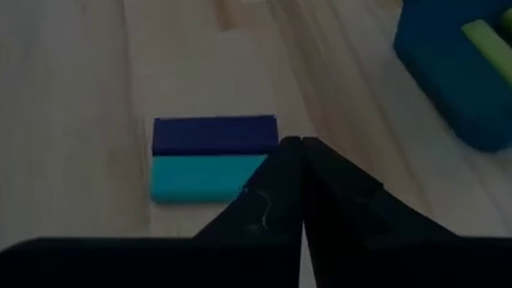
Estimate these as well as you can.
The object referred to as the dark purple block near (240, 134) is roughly 7.5 cm long.
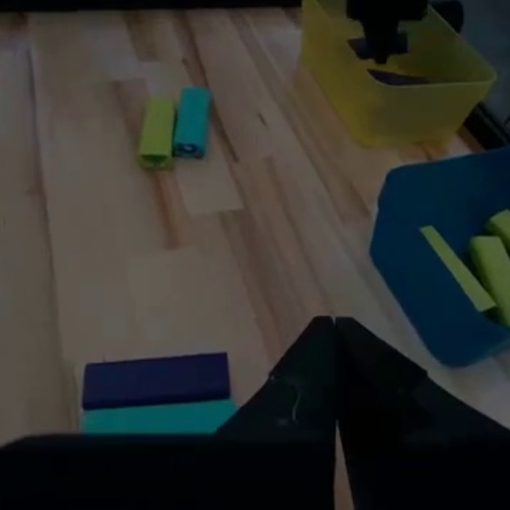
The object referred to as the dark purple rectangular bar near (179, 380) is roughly 7.6 cm long.
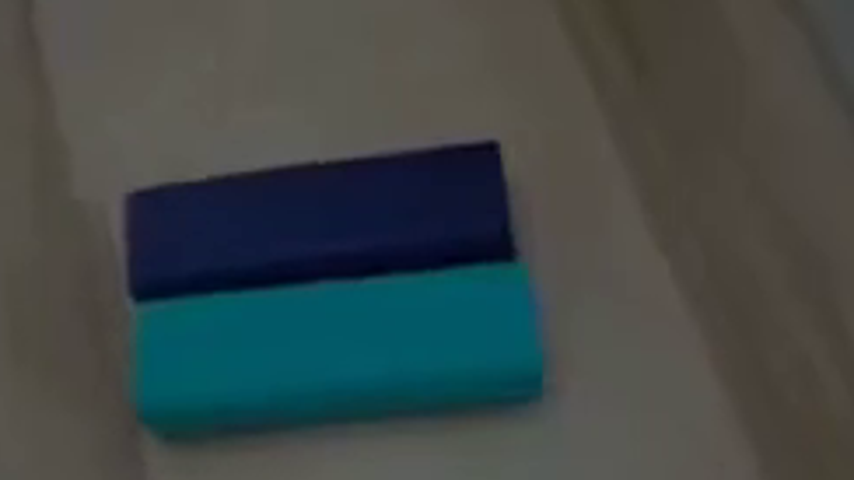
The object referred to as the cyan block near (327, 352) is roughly 7.6 cm long.
